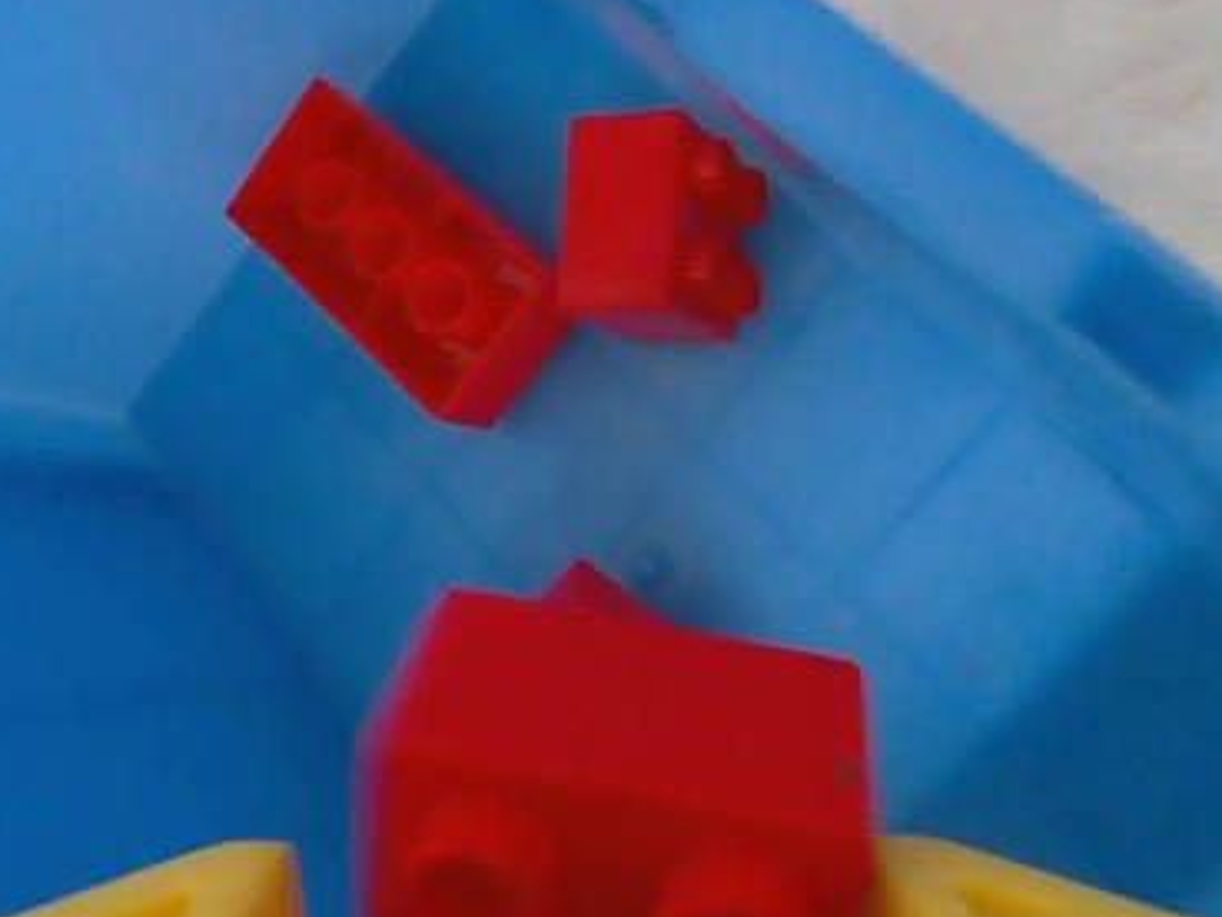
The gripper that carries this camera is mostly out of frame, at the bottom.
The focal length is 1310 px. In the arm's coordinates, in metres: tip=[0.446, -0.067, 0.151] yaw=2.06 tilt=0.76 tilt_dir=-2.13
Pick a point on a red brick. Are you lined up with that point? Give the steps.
Red brick: pixel (619, 915)
Going straight down, the gripper lands at: (573, 908)
Error right in the picture ≈ 0.005 m
Error up in the picture ≈ 0.001 m
Picture right, in the arm's axes = (cos(yaw), sin(yaw)) = (cos(2.06), sin(2.06)) = (-0.470, 0.883)
Picture up, in the arm's axes = (-sin(yaw), cos(yaw)) = (-0.883, -0.470)
Move = error right * picture right + error up * picture up = 0.005 * (-0.470, 0.883) + 0.001 * (-0.883, -0.470) = (-0.003, 0.004) m
New position = tip + move = (0.446, -0.067) + (-0.003, 0.004) = (0.443, -0.063) m
Length of the move = sqrt((-0.003)^2 + 0.004^2) = 0.005 m
Lined up (within 0.02 m)? 0.005 < 0.02, so yes
